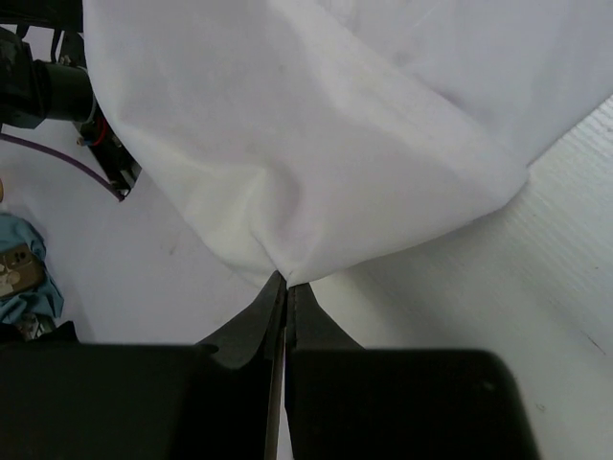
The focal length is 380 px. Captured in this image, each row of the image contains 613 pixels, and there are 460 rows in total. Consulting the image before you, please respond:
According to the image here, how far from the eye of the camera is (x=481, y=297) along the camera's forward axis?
0.24m

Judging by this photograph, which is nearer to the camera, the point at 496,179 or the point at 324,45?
the point at 496,179

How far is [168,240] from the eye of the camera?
0.42 meters

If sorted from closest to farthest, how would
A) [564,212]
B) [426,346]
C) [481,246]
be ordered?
[564,212]
[481,246]
[426,346]

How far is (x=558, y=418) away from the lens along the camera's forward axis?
21.9cm

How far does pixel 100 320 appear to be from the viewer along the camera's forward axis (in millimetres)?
553

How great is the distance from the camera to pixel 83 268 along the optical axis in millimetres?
560

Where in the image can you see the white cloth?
(316, 144)

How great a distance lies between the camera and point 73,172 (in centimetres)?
53.3

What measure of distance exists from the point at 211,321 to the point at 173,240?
0.323ft

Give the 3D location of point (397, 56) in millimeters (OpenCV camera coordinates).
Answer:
(60, -118, 244)

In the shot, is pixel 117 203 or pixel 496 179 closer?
pixel 496 179

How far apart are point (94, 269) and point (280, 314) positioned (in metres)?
0.54

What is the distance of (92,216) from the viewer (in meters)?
0.52

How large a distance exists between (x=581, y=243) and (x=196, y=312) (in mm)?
347

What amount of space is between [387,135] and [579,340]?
0.525ft

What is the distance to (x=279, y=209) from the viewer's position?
6.31 inches

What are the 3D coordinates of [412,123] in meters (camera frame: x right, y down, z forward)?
(0.064, -0.068, 0.227)
